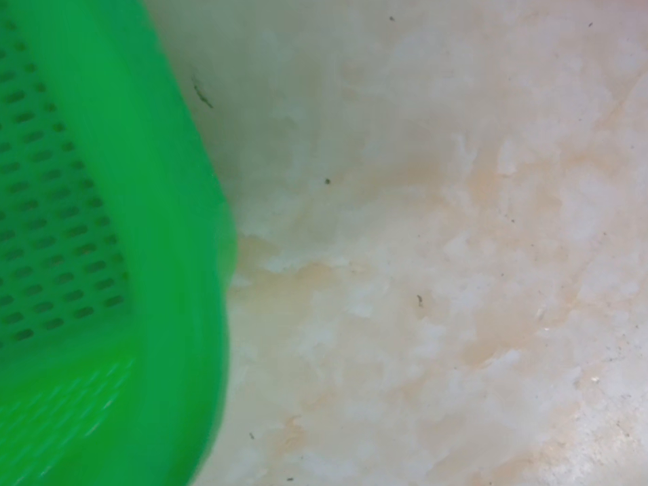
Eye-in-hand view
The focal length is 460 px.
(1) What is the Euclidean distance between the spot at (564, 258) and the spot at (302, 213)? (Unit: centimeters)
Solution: roughly 10.2 cm
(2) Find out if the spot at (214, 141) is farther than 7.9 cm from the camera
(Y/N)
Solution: Y
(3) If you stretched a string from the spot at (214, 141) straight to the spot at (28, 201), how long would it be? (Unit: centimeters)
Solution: It's about 7.1 cm.
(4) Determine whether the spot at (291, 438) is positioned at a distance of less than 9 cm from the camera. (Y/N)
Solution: N
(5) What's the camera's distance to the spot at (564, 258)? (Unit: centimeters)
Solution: Around 15.9 cm.
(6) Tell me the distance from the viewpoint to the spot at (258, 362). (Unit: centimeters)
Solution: 19.4 cm, roughly.
